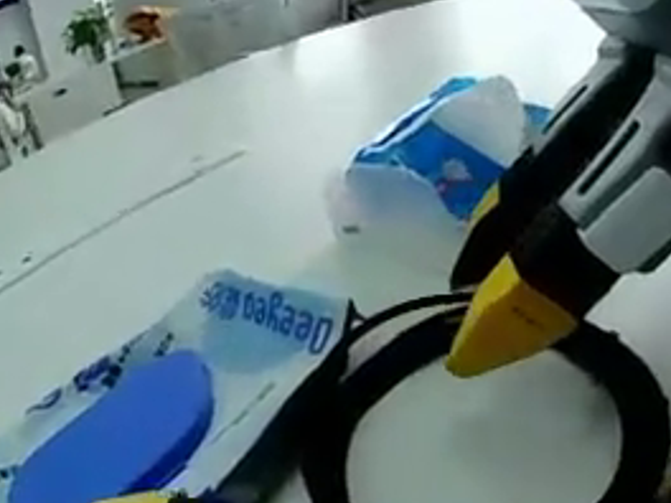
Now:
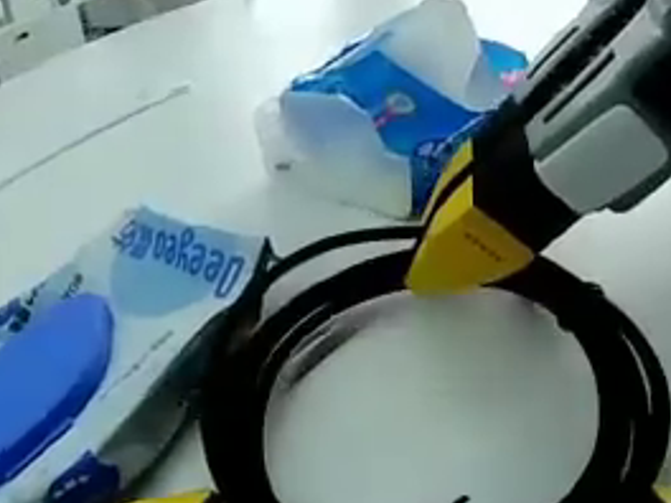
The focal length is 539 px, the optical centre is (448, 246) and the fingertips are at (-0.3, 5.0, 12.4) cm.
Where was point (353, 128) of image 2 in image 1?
[415, 195]
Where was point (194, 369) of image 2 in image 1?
[295, 418]
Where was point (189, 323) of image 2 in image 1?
[289, 377]
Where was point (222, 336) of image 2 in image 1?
[317, 388]
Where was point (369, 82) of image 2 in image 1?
[427, 152]
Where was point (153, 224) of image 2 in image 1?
[240, 287]
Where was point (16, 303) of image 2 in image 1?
[107, 360]
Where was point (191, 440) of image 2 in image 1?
[294, 478]
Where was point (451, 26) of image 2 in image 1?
[499, 98]
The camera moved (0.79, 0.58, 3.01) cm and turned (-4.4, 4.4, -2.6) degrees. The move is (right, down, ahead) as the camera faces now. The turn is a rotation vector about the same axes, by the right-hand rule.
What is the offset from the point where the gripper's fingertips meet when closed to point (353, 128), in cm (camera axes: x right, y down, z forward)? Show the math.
Same point in image 1: (415, 195)
Lens distortion: too large to triangulate
Depth ≈ 22.8 cm
Right of the camera ≈ -4.2 cm
Down from the camera ≈ -5.1 cm
Offset = (right, down, depth) - fingertips = (-4.2, -5.1, 22.8) - (-0.3, 5.0, 12.4) = (-3.9, -10.1, 10.4) cm
Would closing now pinch that exact spot? no
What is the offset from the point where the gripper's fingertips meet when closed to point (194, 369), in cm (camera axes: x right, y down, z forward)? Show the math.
Same point in image 1: (295, 418)
Lens distortion: too large to triangulate
Depth ≈ 15.8 cm
Right of the camera ≈ -8.3 cm
Down from the camera ≈ 4.0 cm
Offset = (right, down, depth) - fingertips = (-8.3, 4.0, 15.8) - (-0.3, 5.0, 12.4) = (-8.0, -1.0, 3.4) cm
Would closing now pinch that exact spot? no
